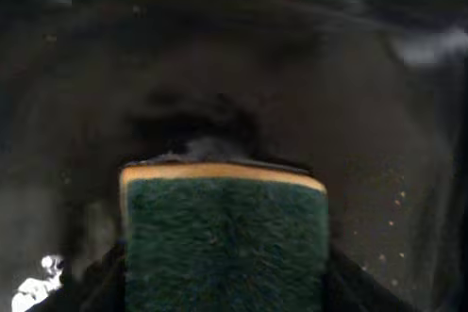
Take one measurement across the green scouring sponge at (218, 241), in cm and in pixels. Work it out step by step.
Real size ≈ 5.4 cm
Endpoints: (126, 241), (327, 242)
Size in the image = √((327 - 126)² + (242 - 241)²) = 201 px
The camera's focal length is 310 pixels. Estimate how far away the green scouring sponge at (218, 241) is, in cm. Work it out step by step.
Distance = focal length · real size / size in the image = 310 · 5.4 / 201 = 8.3 cm
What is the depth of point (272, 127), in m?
0.103
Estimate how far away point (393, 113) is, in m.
0.109
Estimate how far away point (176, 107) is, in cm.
9.9
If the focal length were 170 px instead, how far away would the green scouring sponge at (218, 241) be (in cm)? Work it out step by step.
Distance = focal length · real size / size in the image = 170 · 5.4 / 201 = 4.6 cm
